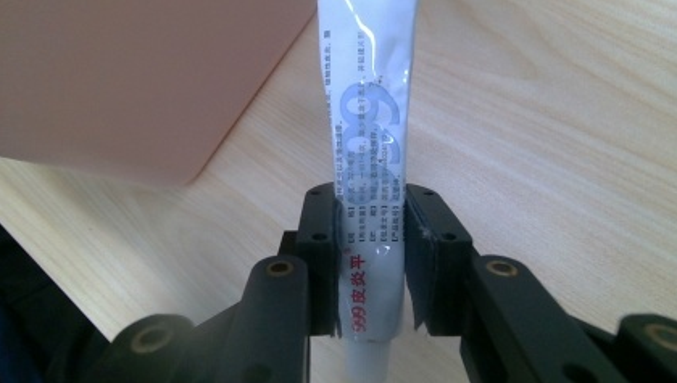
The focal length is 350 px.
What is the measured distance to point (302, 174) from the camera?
7.22 inches

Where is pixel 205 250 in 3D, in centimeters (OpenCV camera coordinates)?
(-7.1, 3.2, 18.7)

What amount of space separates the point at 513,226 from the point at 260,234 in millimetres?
122

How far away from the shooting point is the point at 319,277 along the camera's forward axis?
0.077 meters

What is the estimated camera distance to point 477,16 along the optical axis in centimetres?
17.8

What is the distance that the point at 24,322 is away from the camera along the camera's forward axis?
0.861ft

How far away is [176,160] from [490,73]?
0.160 meters

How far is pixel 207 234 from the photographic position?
18.8 centimetres

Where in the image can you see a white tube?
[368, 160]

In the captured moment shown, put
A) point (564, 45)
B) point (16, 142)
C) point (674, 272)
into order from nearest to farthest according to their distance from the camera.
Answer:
point (16, 142) → point (674, 272) → point (564, 45)

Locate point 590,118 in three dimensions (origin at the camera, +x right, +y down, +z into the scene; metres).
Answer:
(0.115, -0.033, 0.158)

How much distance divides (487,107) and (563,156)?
0.041m

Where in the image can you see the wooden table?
[544, 119]

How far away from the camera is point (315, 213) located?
8.8cm

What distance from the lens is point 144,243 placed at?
0.196 metres

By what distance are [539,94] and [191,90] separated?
0.160 m

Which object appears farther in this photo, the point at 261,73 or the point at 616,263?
the point at 261,73

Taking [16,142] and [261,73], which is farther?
[261,73]

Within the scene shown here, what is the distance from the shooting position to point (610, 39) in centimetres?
16.2
